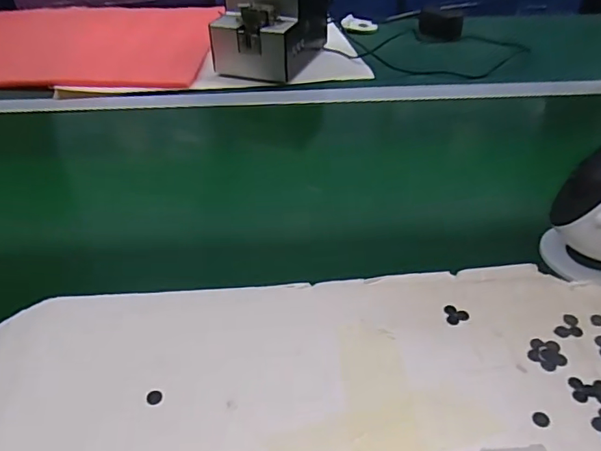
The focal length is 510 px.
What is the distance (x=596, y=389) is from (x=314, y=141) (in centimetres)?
98.0

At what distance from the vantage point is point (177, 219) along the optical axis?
4.529ft

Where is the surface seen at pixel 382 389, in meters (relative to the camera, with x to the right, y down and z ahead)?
(0.056, 0.112, 0.352)

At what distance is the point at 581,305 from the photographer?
0.415 m

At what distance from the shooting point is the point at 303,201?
1.299 metres

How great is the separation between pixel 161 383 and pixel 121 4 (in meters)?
0.955

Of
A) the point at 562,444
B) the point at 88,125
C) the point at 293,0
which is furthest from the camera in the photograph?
the point at 88,125

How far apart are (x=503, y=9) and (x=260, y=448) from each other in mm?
1144

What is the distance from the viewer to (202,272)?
134.4 centimetres

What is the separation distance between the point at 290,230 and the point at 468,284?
35.42 inches

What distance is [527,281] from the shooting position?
0.435 metres

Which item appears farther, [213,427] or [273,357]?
[273,357]

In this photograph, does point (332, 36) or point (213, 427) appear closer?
point (213, 427)

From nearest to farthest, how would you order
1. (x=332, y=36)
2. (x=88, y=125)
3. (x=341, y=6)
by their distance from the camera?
(x=332, y=36) → (x=341, y=6) → (x=88, y=125)

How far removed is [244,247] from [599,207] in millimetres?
1019

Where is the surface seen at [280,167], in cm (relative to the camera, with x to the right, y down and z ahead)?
(-5.1, -14.6, 129.0)

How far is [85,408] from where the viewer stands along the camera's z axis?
0.343 m

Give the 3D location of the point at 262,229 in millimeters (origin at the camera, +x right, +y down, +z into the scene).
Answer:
(-100, 11, 1327)

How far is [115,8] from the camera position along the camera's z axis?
1033 mm

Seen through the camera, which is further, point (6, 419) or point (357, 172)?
point (357, 172)

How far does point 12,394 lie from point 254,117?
100.4 centimetres

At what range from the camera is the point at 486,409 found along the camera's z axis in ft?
1.122

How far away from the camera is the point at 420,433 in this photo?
328 mm
